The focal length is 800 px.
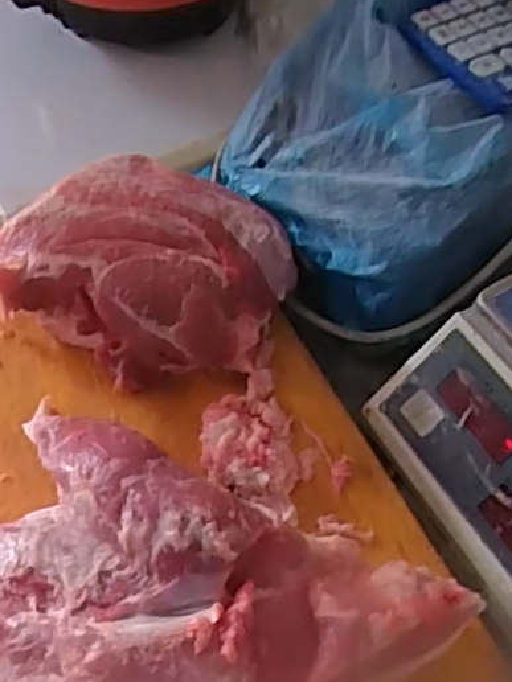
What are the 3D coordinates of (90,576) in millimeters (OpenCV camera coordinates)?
(-90, 128, 427)

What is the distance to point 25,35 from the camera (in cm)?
83.5

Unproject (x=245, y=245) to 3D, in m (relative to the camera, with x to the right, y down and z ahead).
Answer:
(-0.008, -0.068, 0.581)

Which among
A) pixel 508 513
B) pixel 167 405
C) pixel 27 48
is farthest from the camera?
pixel 27 48

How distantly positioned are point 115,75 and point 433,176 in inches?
16.88

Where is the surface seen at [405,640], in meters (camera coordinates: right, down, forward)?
(0.082, 0.164, 0.427)

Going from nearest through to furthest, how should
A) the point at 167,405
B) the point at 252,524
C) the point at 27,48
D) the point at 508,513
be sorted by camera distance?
the point at 252,524 → the point at 508,513 → the point at 167,405 → the point at 27,48

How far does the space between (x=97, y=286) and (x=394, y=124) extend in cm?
23.7

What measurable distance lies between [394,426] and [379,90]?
9.48 inches

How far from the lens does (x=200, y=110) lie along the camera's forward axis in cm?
86.8

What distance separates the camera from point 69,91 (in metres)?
0.874

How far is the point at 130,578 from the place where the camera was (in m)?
0.422

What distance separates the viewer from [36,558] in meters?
0.435

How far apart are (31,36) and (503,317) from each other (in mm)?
576

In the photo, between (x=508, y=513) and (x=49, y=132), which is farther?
(x=49, y=132)

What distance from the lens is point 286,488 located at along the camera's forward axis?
0.523 m

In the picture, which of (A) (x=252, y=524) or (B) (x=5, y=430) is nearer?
(A) (x=252, y=524)

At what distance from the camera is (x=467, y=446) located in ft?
1.741

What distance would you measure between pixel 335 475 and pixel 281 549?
95 millimetres

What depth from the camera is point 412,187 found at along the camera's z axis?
562mm

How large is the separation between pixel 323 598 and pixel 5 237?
0.330 metres

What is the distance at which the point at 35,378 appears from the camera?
0.589 metres

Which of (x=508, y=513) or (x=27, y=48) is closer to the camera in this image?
(x=508, y=513)
